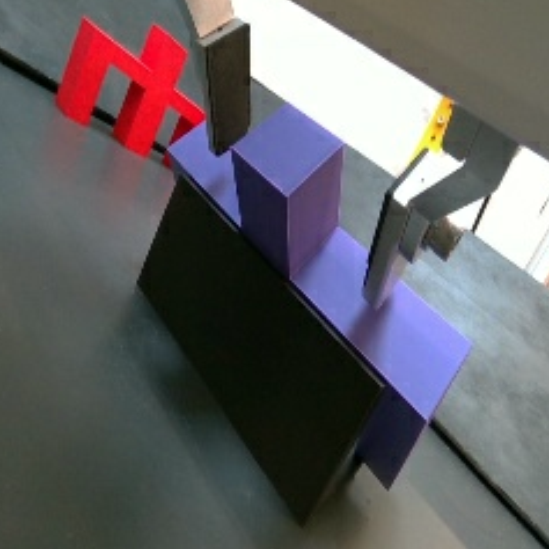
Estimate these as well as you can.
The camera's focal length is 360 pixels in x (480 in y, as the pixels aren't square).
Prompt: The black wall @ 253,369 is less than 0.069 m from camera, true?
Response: Nope

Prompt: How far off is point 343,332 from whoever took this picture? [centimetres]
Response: 13.3 cm

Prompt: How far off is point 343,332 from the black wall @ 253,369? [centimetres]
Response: 3.8 cm

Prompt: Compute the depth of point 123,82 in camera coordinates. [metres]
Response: 0.435 m

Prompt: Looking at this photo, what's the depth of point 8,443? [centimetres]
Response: 8.6 cm

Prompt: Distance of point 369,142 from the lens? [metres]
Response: 0.635 m

